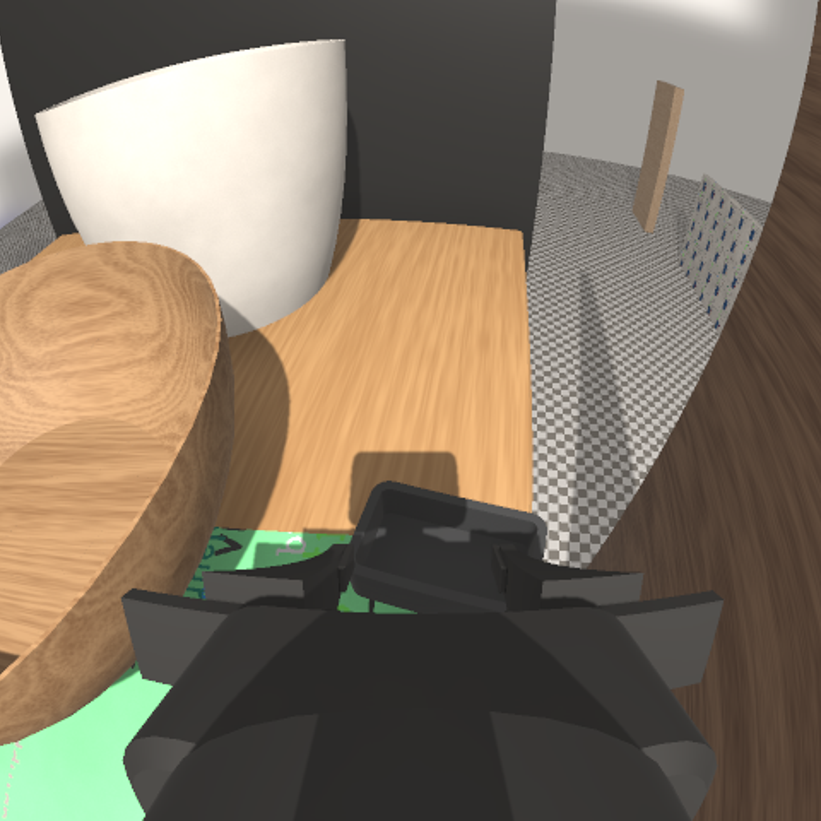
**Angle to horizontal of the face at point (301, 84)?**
89 degrees.

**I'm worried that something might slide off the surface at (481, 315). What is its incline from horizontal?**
0 degrees.

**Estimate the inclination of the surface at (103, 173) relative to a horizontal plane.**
88 degrees.

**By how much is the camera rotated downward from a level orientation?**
46 degrees.

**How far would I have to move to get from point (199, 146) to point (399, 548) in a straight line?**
0.211 m.

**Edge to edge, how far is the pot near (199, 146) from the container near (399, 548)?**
0.156 m.

